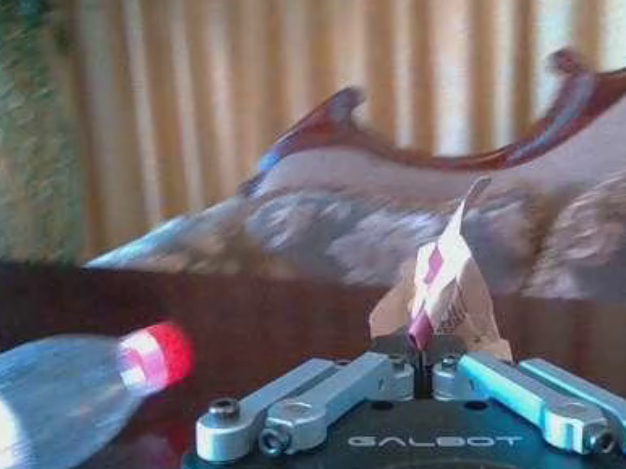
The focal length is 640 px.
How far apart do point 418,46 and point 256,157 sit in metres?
0.75

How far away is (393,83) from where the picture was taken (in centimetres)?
216.5

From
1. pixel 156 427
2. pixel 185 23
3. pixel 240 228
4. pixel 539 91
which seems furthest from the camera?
pixel 185 23

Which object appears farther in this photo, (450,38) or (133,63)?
(133,63)

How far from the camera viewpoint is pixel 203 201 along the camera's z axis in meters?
2.57

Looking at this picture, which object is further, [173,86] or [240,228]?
[173,86]

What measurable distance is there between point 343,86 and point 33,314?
6.013ft

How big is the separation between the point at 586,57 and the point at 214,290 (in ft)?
5.74

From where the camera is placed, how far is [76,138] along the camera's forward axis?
105.80 inches

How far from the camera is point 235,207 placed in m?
1.77

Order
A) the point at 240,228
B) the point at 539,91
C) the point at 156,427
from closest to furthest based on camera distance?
the point at 156,427, the point at 240,228, the point at 539,91

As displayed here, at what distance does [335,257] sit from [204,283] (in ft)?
3.11

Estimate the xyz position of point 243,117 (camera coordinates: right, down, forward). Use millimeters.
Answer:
(-259, -448, 2432)

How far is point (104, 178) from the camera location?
8.949ft

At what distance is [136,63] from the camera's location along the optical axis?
99.45 inches

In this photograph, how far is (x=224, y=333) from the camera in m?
0.44

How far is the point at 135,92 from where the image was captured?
2.56 meters

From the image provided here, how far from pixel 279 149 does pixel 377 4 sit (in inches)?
27.99

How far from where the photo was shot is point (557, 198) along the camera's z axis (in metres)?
1.41

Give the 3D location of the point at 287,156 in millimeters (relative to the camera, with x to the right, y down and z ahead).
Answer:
(-68, -218, 1764)

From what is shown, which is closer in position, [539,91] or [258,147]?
[539,91]

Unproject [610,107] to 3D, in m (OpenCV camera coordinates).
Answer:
(0.717, -0.305, 1.443)

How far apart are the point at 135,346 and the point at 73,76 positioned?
2.57 metres
